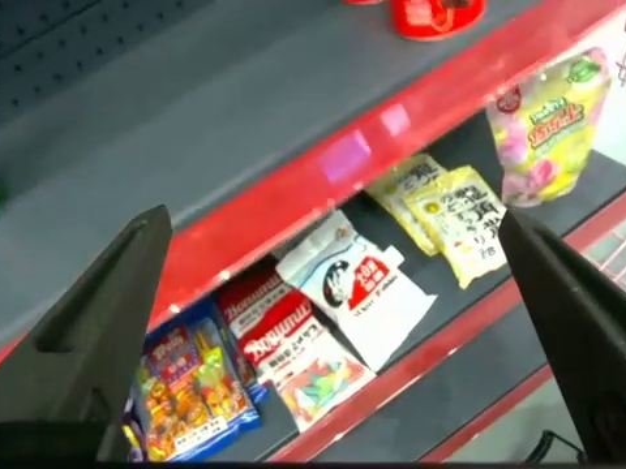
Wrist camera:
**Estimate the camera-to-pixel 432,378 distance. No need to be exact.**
Somewhere near 95 cm.

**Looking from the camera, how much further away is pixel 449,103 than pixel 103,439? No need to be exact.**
by 23 cm

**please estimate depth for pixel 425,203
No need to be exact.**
I'd say 70 cm.

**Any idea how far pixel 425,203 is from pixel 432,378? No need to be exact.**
46 cm

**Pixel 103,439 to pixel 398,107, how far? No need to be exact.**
approx 26 cm

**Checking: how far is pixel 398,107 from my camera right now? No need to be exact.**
Its depth is about 28 cm.

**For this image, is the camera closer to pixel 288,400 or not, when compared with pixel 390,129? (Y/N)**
N

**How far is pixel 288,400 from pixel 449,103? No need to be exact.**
approx 45 cm

